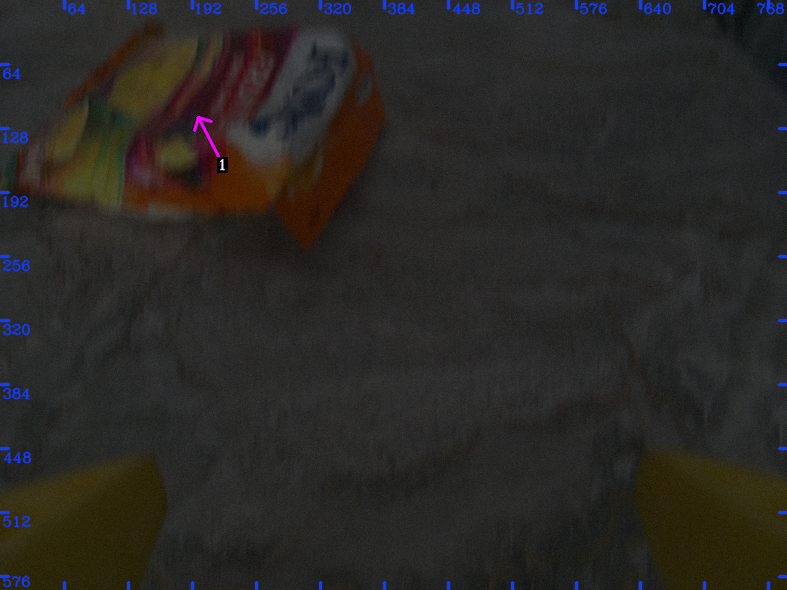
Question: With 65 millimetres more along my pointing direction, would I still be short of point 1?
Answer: yes

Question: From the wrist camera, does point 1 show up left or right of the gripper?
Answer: left

